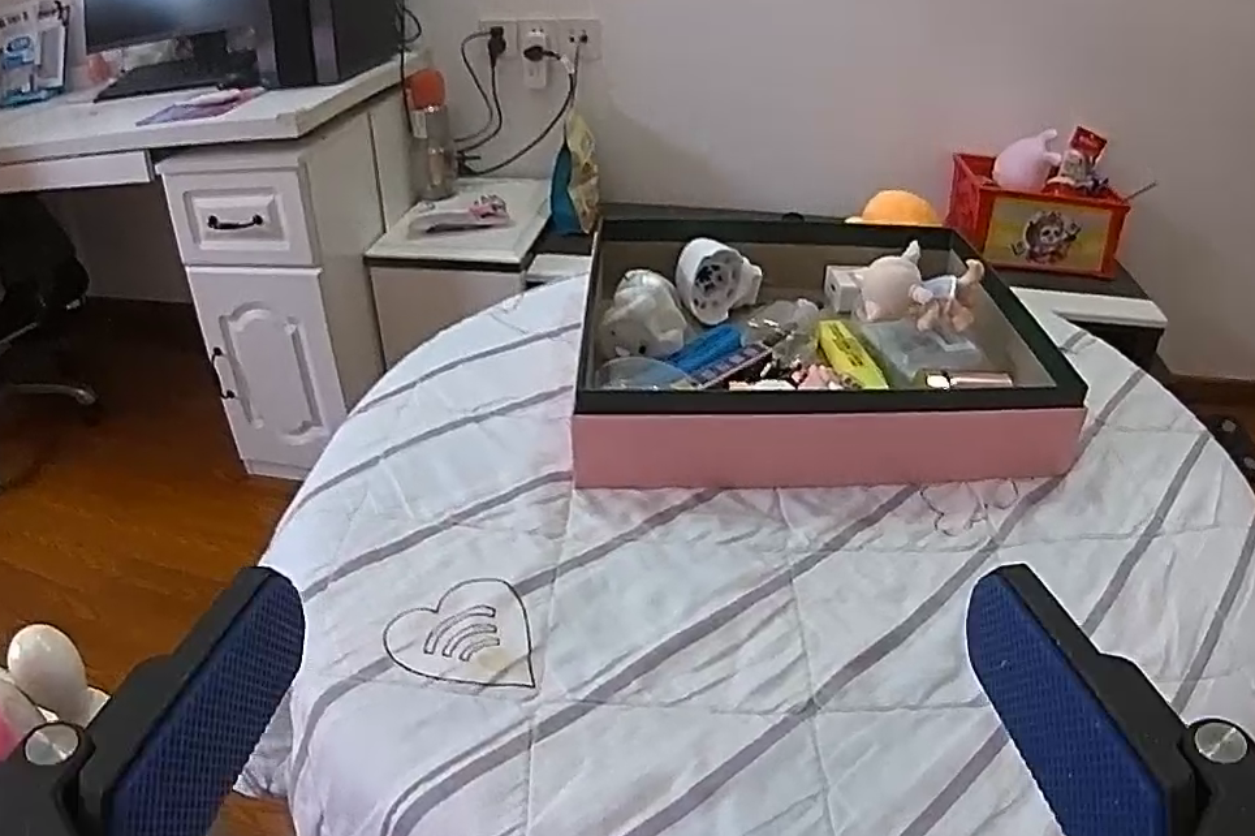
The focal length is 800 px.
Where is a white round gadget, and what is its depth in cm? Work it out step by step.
Location: (716, 279)
Edge pixels: (692, 239), (736, 310)
Size in pixels = √((736 − 692)² + (310 − 239)²) = 84 px
Physical size ≈ 5.9 cm
Distance from the camera = focal length × physical size / size in pixels = 800 × 5.9 / 84 = 56.2 cm
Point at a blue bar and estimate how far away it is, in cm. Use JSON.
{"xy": [710, 353], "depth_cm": 50.3}
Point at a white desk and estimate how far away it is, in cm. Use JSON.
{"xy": [154, 123], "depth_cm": 117.8}
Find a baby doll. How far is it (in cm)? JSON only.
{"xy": [931, 296], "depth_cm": 46.4}
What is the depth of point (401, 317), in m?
1.447
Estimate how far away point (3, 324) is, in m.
1.382
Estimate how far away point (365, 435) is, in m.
0.448
